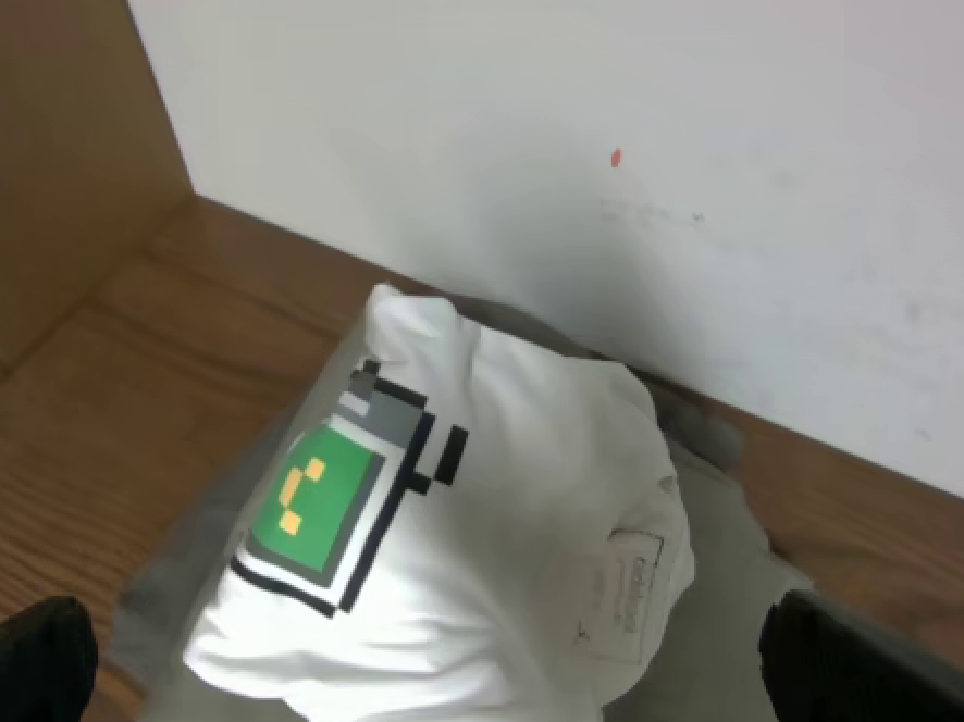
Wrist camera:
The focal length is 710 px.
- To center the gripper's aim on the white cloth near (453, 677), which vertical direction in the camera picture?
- Go down to aim at the white cloth.
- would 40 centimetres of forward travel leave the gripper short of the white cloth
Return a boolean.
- false
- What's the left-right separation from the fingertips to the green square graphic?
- About 4.6 centimetres to the left, I think.
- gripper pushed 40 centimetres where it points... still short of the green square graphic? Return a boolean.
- false
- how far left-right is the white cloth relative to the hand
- Should be 1.1 centimetres to the right.
